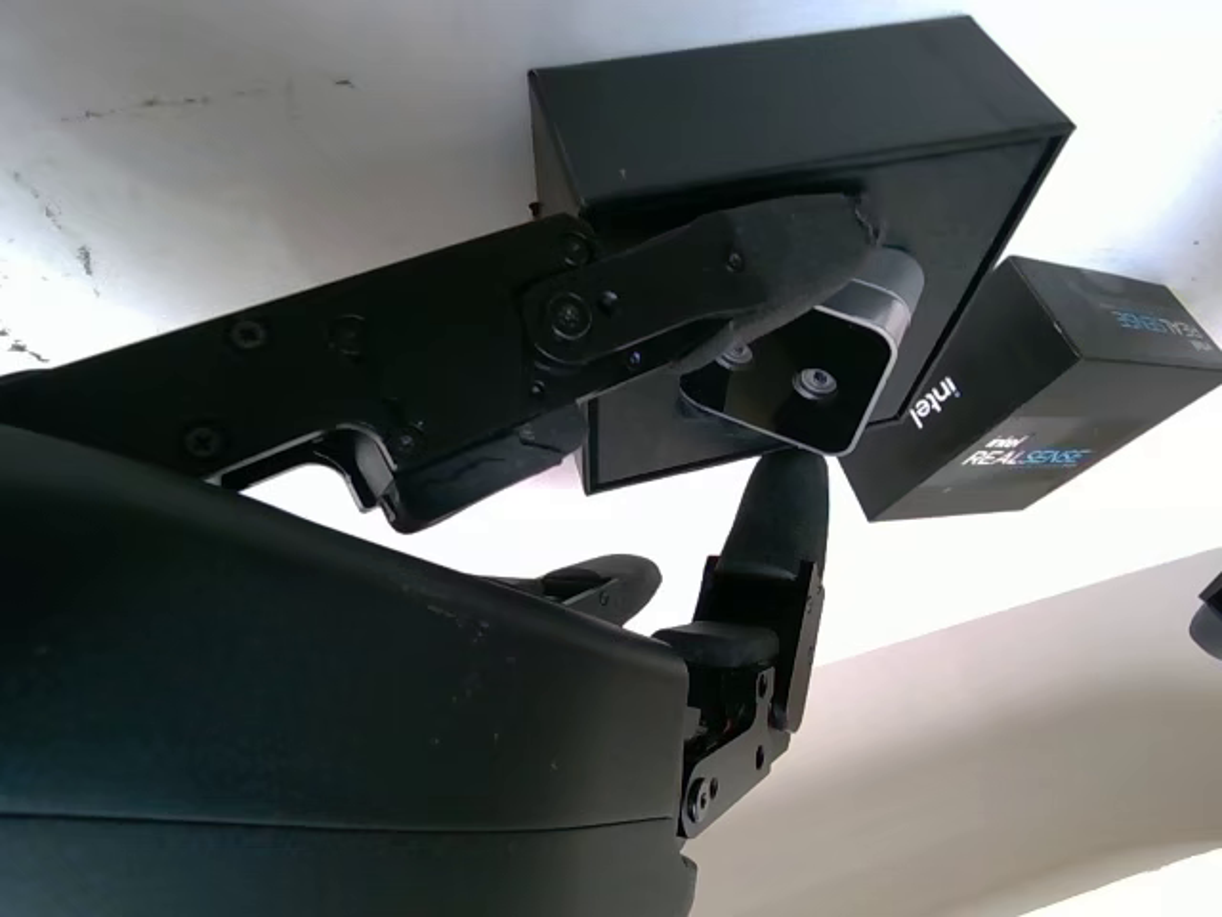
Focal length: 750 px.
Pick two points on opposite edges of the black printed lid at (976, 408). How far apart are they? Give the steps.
Actual size ≈ 12.3 cm
Edges: (854, 486), (1165, 289)
Size in pixels = sqrt((1165 - 854)^2 + (486 - 289)^2) = 368 px
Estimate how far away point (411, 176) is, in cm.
13.9
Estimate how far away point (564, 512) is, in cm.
28.1
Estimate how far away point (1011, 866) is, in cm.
84.0
